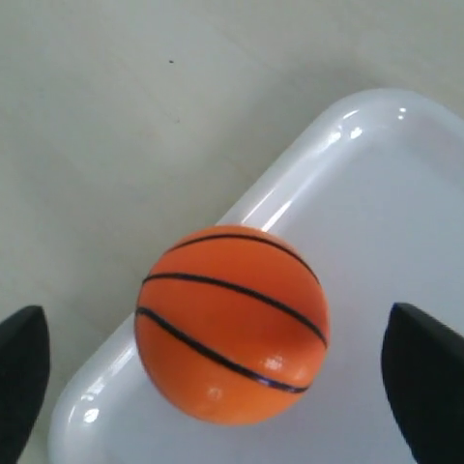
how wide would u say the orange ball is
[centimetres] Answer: 5.4
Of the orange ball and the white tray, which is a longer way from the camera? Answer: white tray
